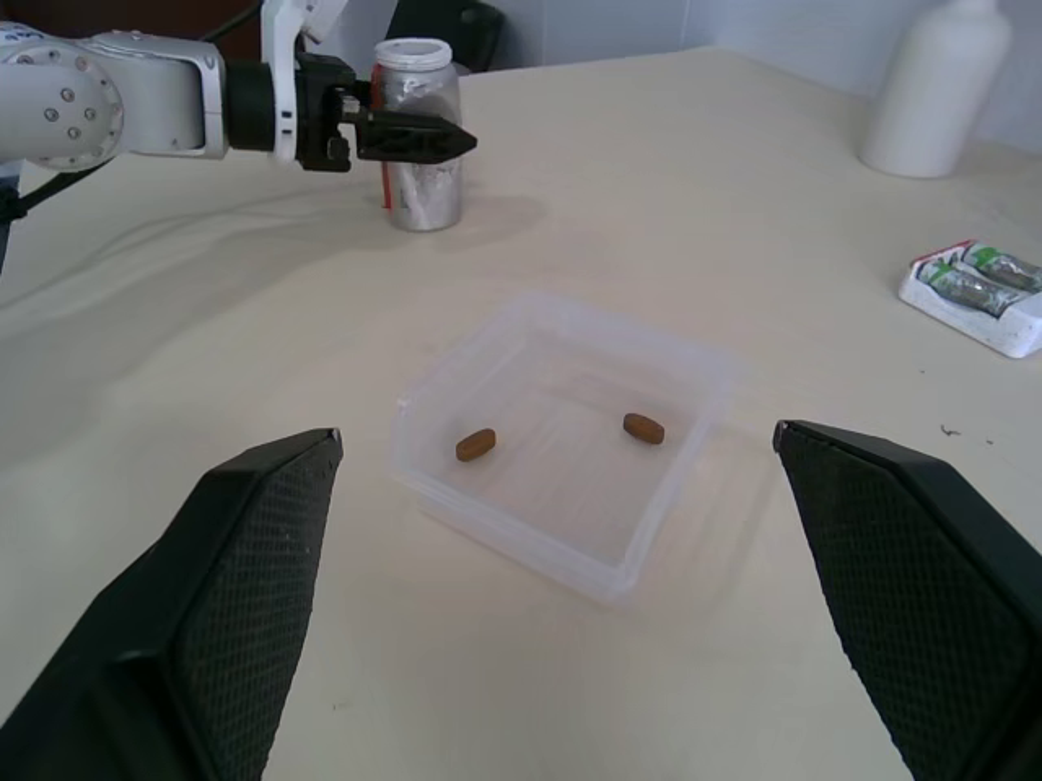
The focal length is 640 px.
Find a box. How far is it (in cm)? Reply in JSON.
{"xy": [538, 554], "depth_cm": 22.4}
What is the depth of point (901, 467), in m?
0.07
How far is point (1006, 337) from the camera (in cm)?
32.2
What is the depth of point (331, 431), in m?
0.10
